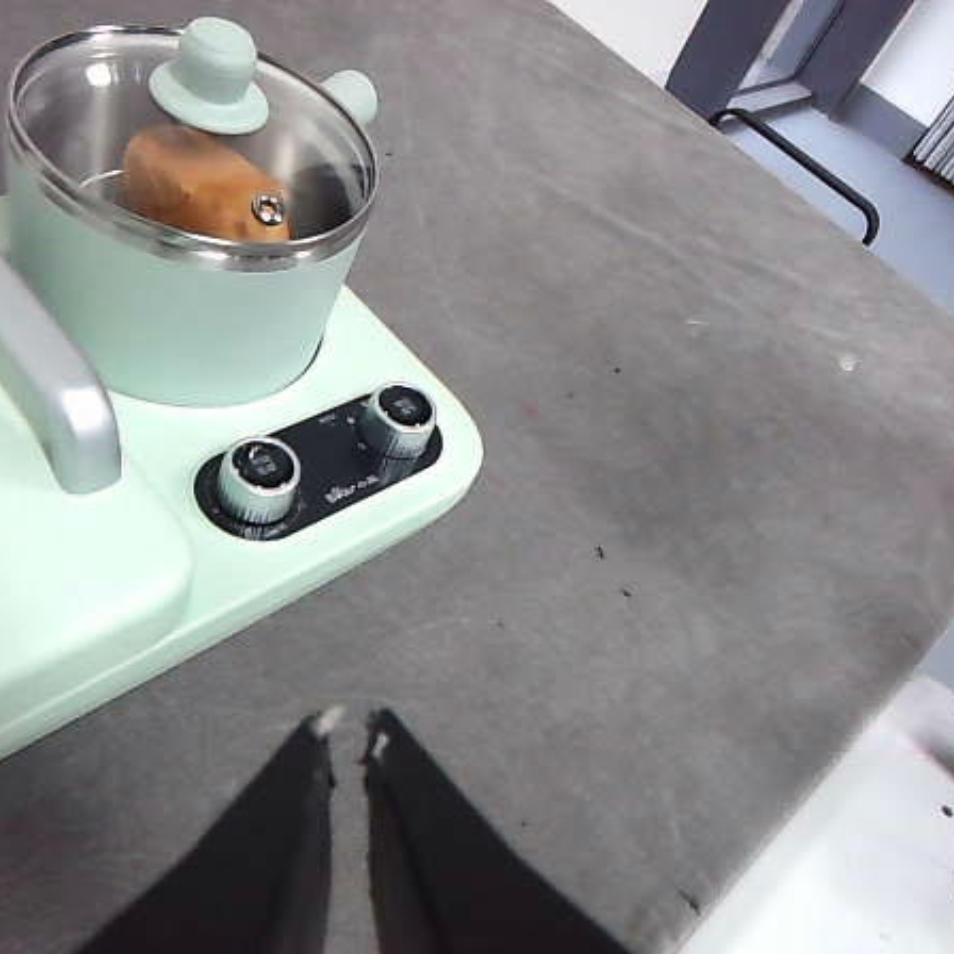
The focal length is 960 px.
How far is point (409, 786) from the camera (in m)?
0.099
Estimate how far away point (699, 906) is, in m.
0.414
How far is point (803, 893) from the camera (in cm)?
43.0
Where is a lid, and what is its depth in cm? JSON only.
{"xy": [94, 86], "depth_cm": 43.8}
